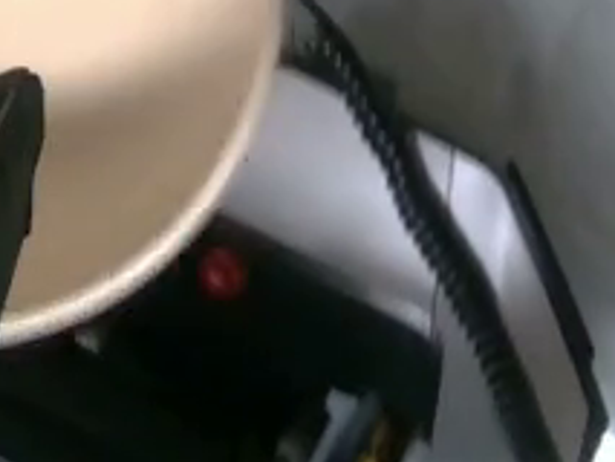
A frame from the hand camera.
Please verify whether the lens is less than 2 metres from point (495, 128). Yes
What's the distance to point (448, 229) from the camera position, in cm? About 52.2 centimetres
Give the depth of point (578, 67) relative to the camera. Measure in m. About 0.688 metres
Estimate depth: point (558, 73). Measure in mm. About 693 millimetres
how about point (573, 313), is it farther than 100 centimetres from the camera No
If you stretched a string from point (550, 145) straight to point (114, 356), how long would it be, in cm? About 35.6 centimetres
